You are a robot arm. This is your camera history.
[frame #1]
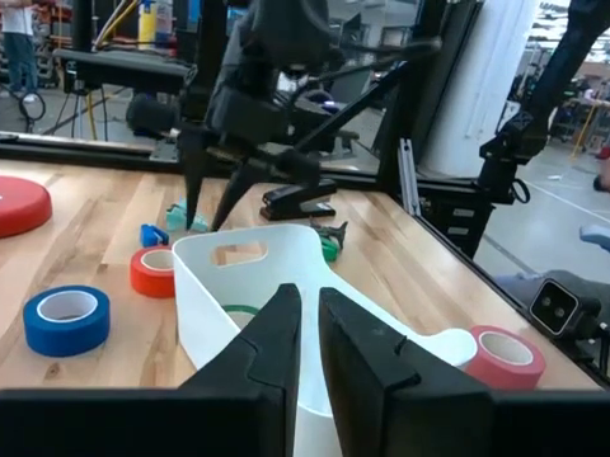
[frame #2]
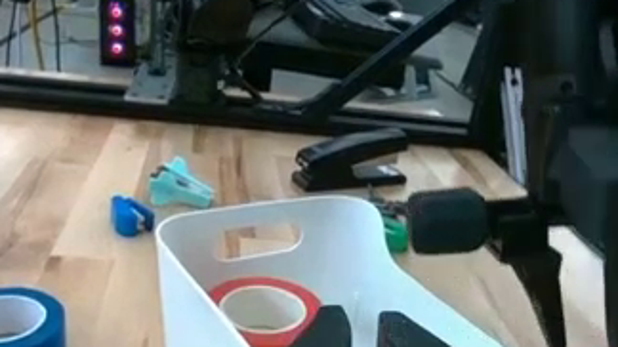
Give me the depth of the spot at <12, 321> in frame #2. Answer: Depth: 11.9 inches.
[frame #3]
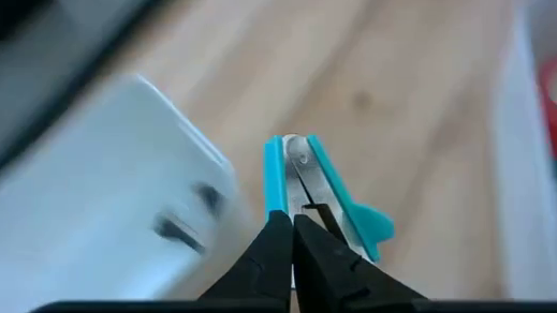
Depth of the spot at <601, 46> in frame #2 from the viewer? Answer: 10.8 inches from the camera.
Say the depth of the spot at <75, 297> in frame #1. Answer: The camera is 13.0 inches from the spot at <75, 297> in frame #1.
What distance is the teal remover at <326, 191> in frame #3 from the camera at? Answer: The teal remover at <326, 191> in frame #3 sits about 5.3 inches away.
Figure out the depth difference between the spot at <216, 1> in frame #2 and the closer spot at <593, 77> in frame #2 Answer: 14.8 inches more distance.
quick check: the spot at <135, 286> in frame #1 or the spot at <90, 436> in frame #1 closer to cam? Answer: The spot at <90, 436> in frame #1, it seems.
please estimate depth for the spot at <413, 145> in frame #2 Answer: It's 29.7 inches away.
